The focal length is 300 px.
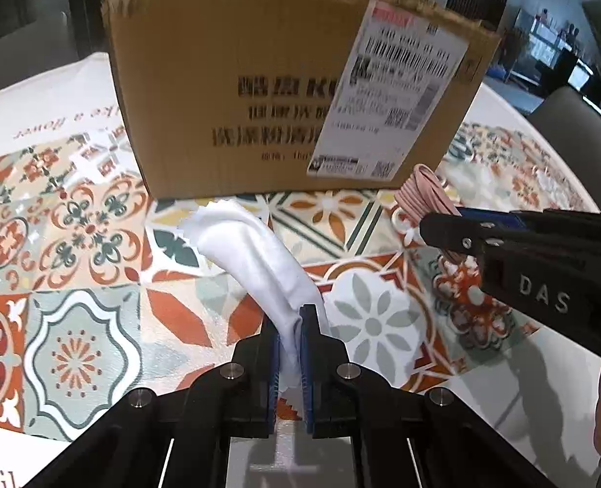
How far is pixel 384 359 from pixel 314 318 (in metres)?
0.077

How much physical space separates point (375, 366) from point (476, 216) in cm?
10.0

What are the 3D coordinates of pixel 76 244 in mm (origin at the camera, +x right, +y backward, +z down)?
(-159, -170, 1)

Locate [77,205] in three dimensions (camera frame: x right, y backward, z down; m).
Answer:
(-0.176, -0.190, -0.030)

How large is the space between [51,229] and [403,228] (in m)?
0.275

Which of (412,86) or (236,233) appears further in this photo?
(412,86)

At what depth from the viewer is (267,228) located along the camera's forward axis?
132mm

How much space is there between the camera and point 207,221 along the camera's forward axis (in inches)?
5.41

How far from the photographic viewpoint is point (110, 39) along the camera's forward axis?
0.099 m

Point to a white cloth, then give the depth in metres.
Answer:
[253,257], 0.128 metres

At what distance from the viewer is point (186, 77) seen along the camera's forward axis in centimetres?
12.8

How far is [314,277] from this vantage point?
7.30 inches

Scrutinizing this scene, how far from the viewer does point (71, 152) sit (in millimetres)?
224

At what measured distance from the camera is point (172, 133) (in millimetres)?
154

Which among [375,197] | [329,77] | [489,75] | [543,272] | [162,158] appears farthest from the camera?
[489,75]

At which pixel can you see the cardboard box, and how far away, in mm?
[283,85], 144 mm

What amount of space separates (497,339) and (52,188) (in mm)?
379

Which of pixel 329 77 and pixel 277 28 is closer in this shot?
pixel 277 28

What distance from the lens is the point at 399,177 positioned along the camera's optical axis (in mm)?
229
